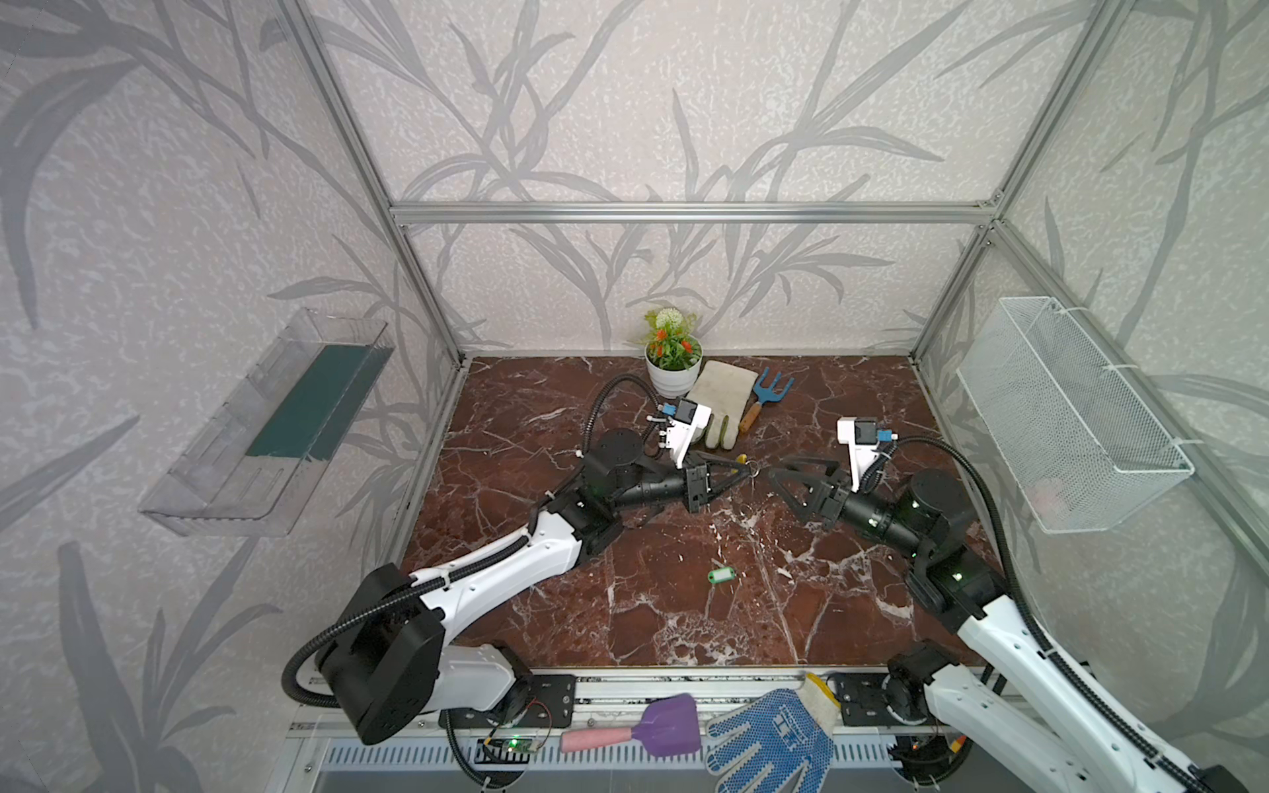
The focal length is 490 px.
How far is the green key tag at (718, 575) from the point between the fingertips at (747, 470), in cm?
29.1
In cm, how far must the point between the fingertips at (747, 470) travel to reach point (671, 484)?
11.9
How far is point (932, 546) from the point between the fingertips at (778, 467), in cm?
21.0
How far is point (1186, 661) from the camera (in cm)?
63.8
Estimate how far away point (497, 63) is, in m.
0.795
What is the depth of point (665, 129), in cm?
87.7
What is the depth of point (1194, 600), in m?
0.628
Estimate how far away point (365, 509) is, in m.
0.920
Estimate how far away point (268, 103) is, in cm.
70.4
